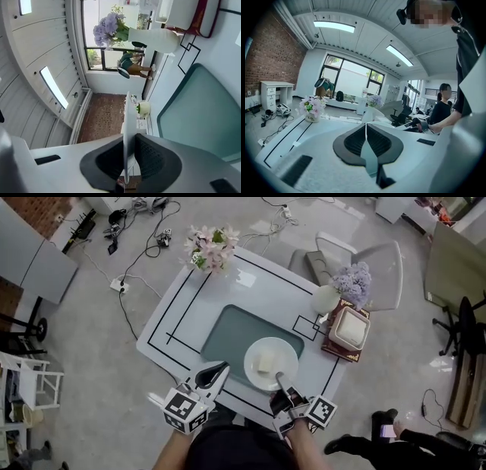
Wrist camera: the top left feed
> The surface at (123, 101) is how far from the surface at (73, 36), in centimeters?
311.6
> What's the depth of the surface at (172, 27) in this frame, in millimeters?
205
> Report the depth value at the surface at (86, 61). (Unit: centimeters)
309.8
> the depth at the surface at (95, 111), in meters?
3.383
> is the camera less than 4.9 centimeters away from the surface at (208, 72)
No
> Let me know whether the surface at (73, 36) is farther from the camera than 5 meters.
No
